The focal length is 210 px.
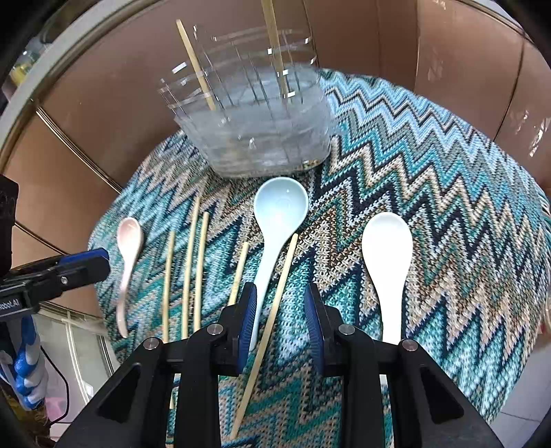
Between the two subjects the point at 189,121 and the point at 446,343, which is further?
the point at 189,121

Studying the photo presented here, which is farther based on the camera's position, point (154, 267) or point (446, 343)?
point (154, 267)

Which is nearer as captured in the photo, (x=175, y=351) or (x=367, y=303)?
(x=175, y=351)

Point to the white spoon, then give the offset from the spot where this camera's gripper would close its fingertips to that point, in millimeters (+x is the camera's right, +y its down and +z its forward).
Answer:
(387, 248), offset (89, -25, 33)

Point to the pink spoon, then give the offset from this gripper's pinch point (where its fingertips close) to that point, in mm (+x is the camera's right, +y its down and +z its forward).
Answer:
(127,248), offset (-207, -18, 106)

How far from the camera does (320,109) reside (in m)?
0.171

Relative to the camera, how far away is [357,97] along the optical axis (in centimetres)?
27.2

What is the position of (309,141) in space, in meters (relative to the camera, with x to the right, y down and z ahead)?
(0.029, -0.089, 0.190)

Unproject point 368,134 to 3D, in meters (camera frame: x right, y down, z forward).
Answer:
(0.113, -0.128, 0.233)

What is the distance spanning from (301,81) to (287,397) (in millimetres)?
259

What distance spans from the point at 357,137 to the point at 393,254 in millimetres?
158

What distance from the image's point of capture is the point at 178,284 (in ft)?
0.677

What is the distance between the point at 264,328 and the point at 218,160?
181 millimetres

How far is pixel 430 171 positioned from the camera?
0.625 feet

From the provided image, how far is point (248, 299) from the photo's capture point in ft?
0.331

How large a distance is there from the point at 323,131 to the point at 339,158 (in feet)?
0.149

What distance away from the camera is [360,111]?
0.842ft

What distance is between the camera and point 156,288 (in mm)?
212

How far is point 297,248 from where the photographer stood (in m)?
0.192
